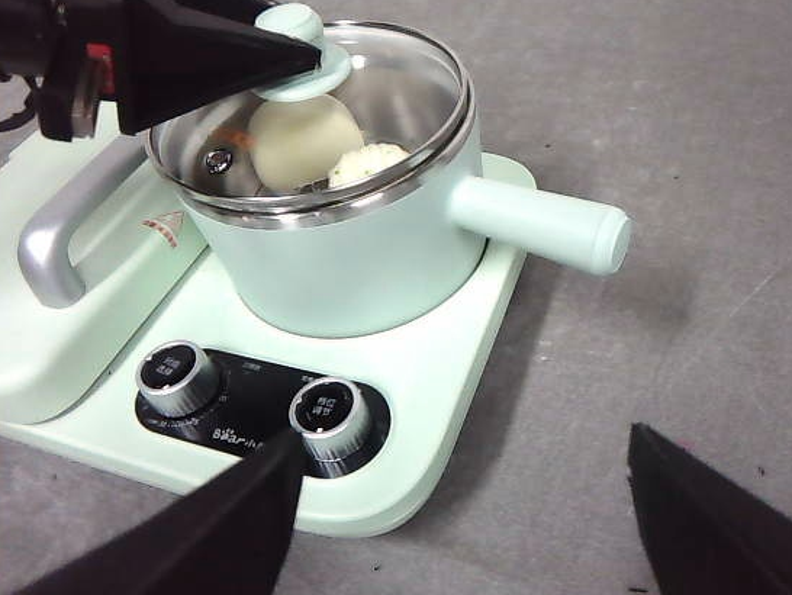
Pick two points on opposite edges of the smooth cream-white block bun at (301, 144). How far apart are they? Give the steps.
True size ≈ 6.0 cm
Edge pixels: (252, 150), (361, 137)
Apparent size = sqrt((361 - 252)^2 + (150 - 137)^2) = 110 px
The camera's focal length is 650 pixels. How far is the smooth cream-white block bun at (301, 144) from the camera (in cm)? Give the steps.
Depth = focal length * true size / apparent size = 650 * 6.0 / 110 = 35.5 cm
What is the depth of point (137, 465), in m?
0.306
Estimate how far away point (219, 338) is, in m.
0.349
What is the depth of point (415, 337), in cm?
33.4
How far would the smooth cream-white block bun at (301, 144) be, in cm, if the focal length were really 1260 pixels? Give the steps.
Depth = focal length * true size / apparent size = 1260 * 6.0 / 110 = 68.7 cm
